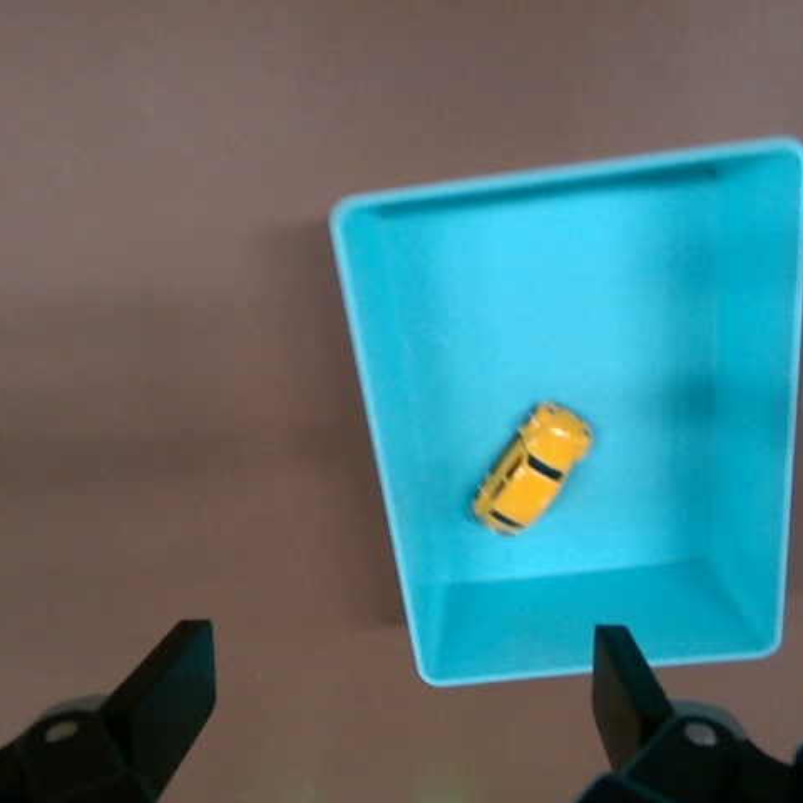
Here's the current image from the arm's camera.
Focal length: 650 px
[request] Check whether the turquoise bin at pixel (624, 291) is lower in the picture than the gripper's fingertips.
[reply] no
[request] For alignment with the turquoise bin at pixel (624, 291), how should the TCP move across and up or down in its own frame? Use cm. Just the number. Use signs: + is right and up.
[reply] +13.3, +10.4
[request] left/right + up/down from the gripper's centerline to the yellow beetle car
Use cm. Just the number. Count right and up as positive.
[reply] +8.6, +0.1
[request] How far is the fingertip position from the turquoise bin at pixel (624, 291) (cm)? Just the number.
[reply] 34.1
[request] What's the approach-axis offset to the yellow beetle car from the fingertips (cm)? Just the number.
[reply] 29.5
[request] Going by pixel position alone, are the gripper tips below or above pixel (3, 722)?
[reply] above
